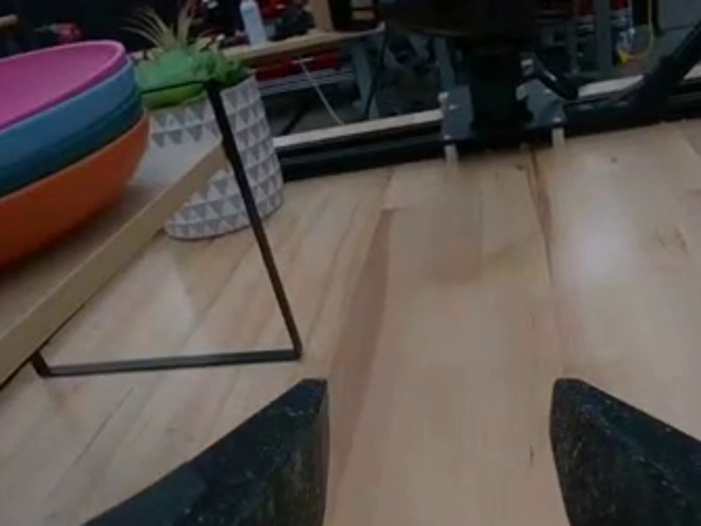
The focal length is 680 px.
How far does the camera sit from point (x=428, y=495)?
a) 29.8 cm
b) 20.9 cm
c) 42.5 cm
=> a
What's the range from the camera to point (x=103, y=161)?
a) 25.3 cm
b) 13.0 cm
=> a
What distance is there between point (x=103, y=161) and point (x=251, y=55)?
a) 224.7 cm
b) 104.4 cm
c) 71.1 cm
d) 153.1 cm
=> a
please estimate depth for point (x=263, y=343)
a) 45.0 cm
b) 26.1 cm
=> a
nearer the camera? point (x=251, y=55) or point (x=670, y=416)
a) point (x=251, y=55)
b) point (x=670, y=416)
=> b
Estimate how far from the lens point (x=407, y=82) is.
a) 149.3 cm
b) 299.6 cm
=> b
